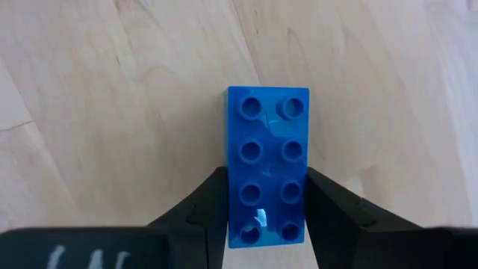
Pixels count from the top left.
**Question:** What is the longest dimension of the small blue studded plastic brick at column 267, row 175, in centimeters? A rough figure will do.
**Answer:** 6

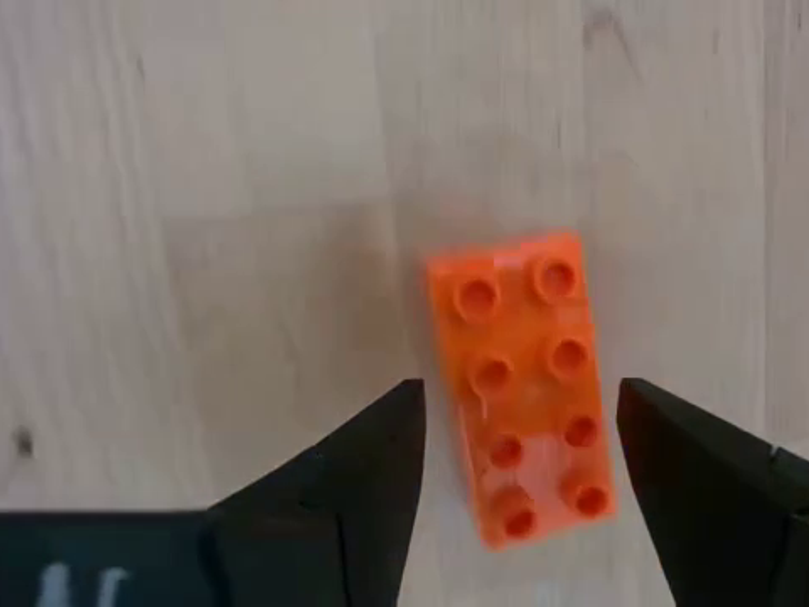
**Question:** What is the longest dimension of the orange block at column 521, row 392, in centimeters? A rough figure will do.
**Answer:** 6

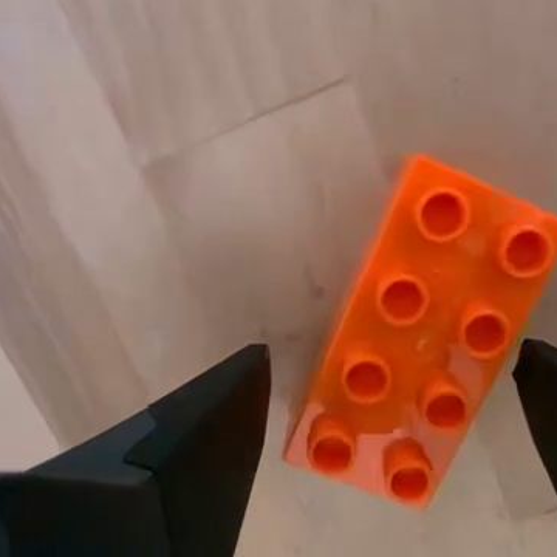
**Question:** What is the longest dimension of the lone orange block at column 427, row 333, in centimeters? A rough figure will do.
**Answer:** 6

